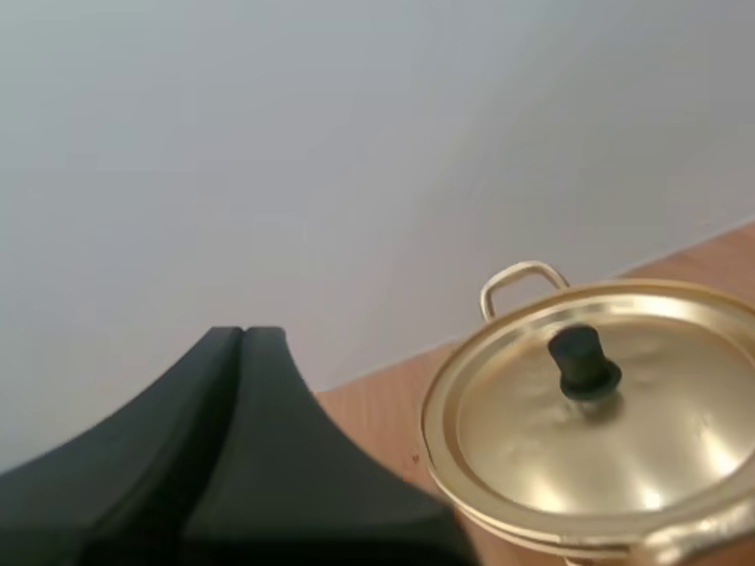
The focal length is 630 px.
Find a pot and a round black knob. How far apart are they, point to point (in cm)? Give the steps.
Pot: at (618, 427), depth ≈ 25.8 cm
Round black knob: at (591, 376), depth ≈ 27.7 cm
Gap across the image ≈ 1.6 cm
Depth gap = 27.7 - 25.8 = 1.9 cm
Total distance = √(gap across the image² + depth gap²) = √(1.6² + 1.9²) = 2.5 cm
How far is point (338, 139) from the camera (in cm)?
45.5
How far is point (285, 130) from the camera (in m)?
0.453
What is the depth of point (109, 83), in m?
0.443
